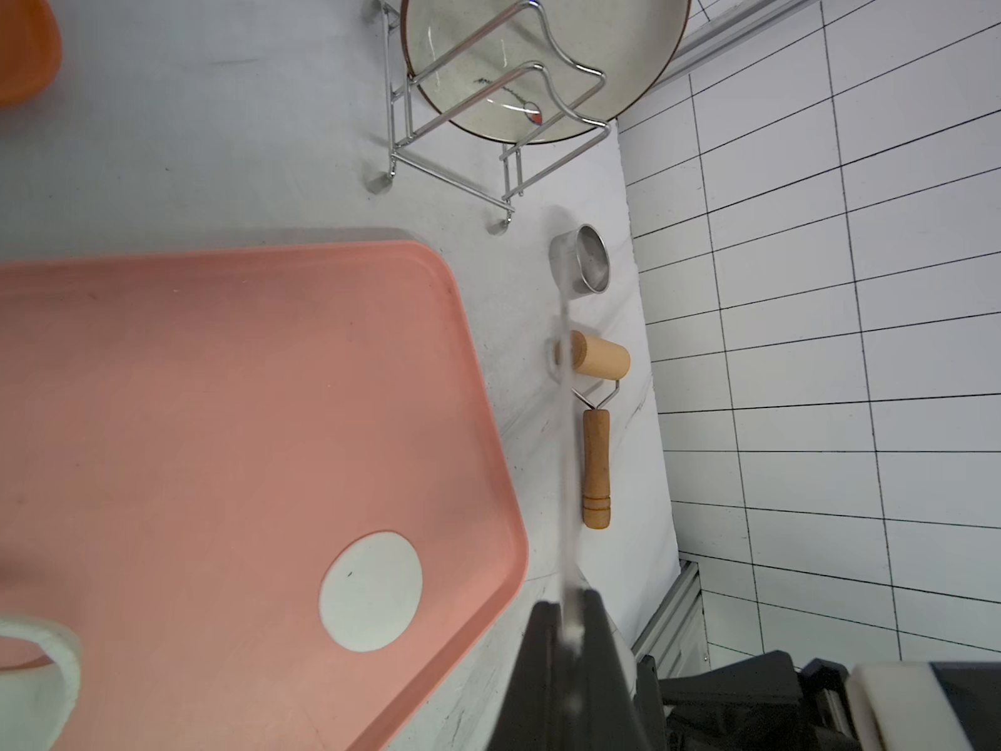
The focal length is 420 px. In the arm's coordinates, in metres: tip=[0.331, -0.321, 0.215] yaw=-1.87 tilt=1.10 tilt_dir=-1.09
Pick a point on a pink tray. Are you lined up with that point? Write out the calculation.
Pink tray: at (189, 418)
Spot straight below the gripper: (220, 537)
Gap right in the picture: about -0.020 m
Gap up in the picture: about 0.052 m
Picture right, in the arm's axes = (cos(yaw), sin(yaw)) = (cos(-1.87), sin(-1.87)) = (-0.295, -0.956)
Picture up, in the arm's axes = (-sin(yaw), cos(yaw)) = (0.956, -0.295)
Move = gap right * picture right + gap up * picture up = -0.020 * (-0.295, -0.956) + 0.052 * (0.956, -0.295) = (0.056, 0.004) m
Goal = tip + move = (0.331, -0.321) + (0.056, 0.004) = (0.387, -0.317) m
Length of the move = sqrt(0.056^2 + 0.004^2) = 0.056 m
Lined up (within 0.02 m)? 0.056 >= 0.02, so no
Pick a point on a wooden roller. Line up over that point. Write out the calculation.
Wooden roller: at (598, 358)
Spot straight below the gripper: (220, 537)
Gap right in the picture: about 0.301 m
Gap up in the picture: about 0.138 m
Picture right, in the arm's axes = (cos(yaw), sin(yaw)) = (cos(-1.87), sin(-1.87)) = (-0.295, -0.956)
Picture up, in the arm's axes = (-sin(yaw), cos(yaw)) = (0.956, -0.295)
Move = gap right * picture right + gap up * picture up = 0.301 * (-0.295, -0.956) + 0.138 * (0.956, -0.295) = (0.043, -0.328) m
Goal = tip + move = (0.331, -0.321) + (0.043, -0.328) = (0.374, -0.649) m
Length of the move = sqrt(0.043^2 + (-0.328)^2) = 0.331 m
Lined up before the move (within 0.02 m)? 0.331 >= 0.02, so no
